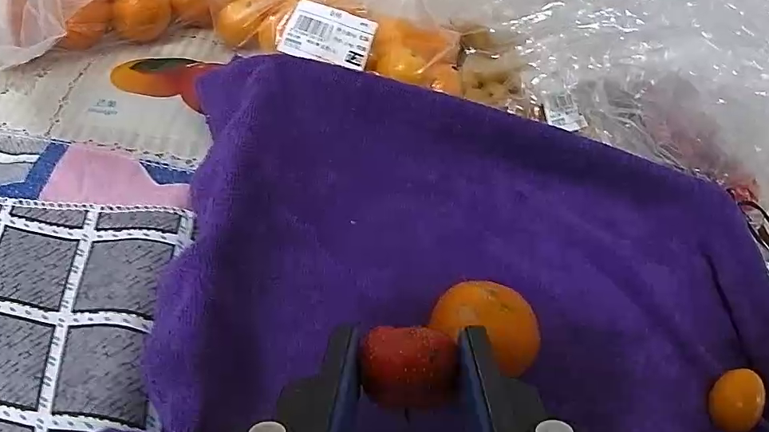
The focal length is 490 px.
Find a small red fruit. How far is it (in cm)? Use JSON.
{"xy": [408, 368], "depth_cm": 10.8}
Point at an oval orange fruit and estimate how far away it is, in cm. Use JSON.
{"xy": [484, 304], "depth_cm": 17.0}
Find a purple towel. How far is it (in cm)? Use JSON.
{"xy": [346, 196], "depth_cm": 22.0}
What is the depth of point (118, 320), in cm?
14.4
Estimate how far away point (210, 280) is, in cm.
13.9
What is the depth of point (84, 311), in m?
0.14
